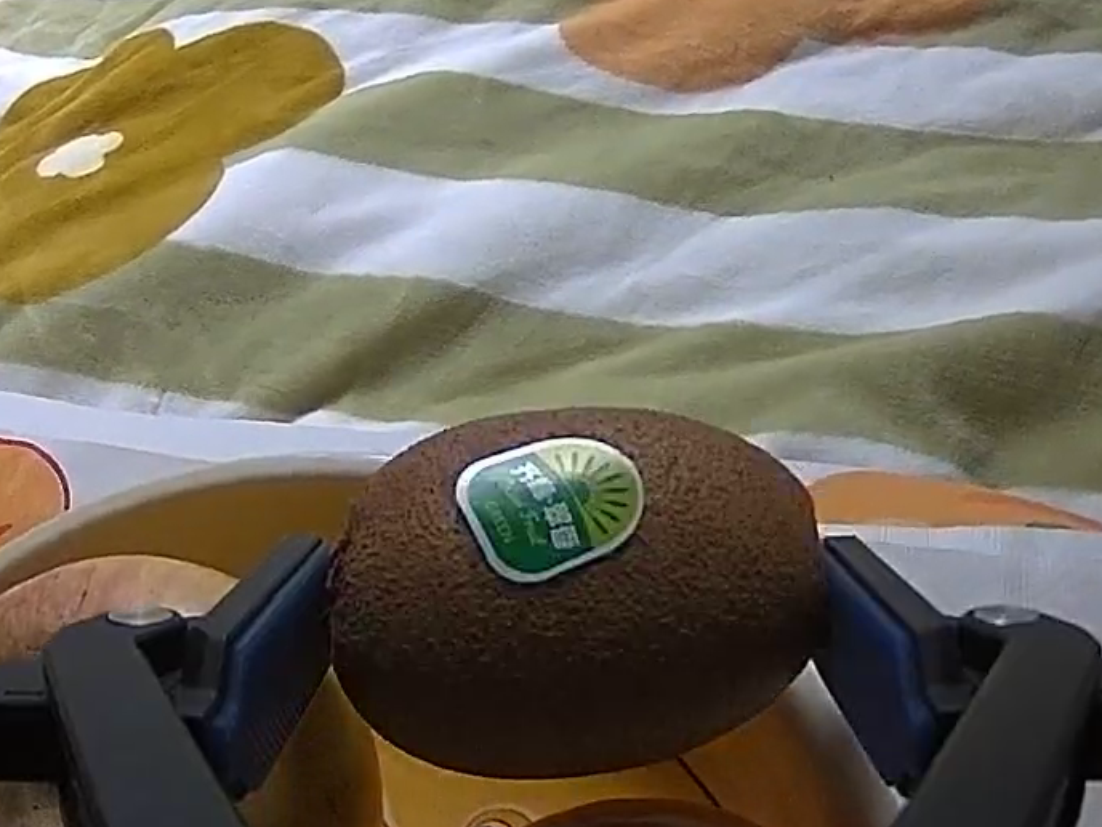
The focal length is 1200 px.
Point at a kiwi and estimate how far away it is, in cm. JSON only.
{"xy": [675, 617], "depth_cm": 11.6}
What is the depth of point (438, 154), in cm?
58.3
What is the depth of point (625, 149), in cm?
57.3
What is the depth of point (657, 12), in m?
0.64
